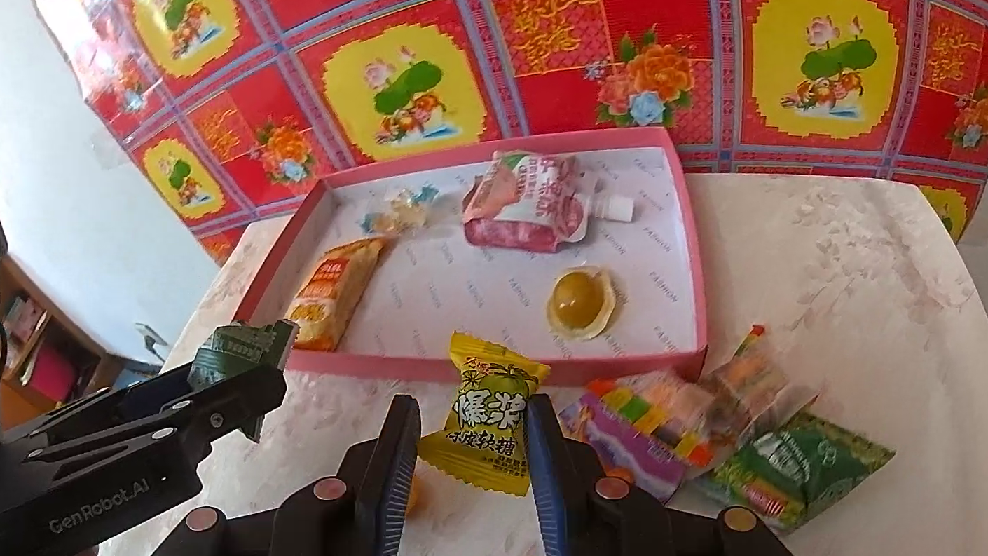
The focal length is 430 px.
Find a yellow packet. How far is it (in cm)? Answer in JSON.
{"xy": [478, 446], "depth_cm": 11.6}
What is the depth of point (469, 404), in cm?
11.8
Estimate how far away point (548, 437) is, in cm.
9.5
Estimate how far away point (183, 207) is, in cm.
42.8
